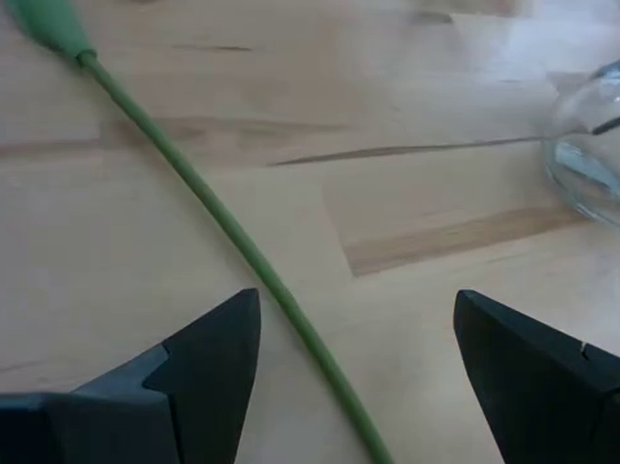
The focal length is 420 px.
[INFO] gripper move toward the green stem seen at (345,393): left: 3 mm, down: 25 mm, back: 3 mm
